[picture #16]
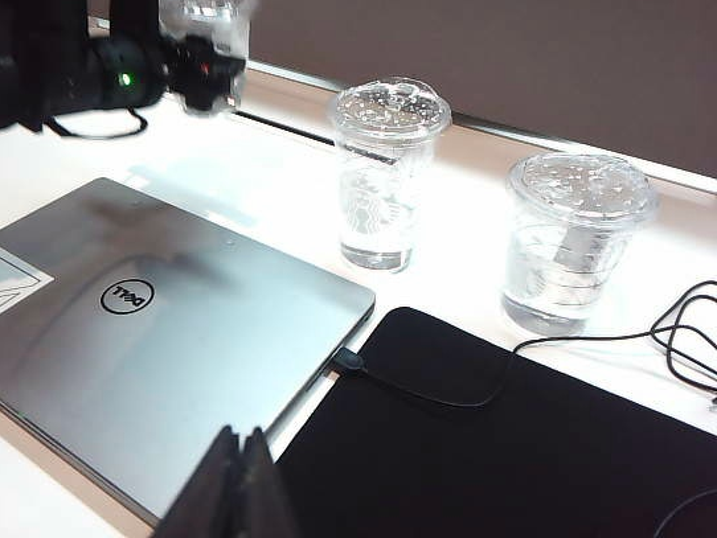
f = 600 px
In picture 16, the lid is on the right.
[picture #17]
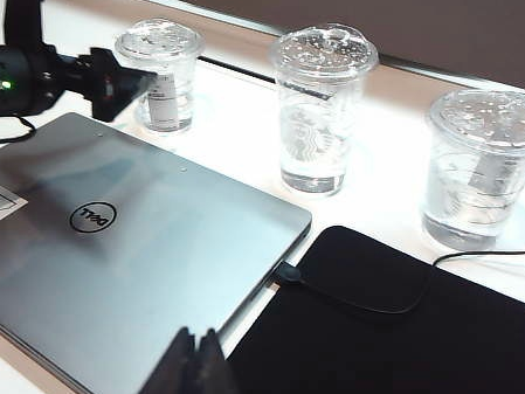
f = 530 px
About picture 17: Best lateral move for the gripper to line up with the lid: right.
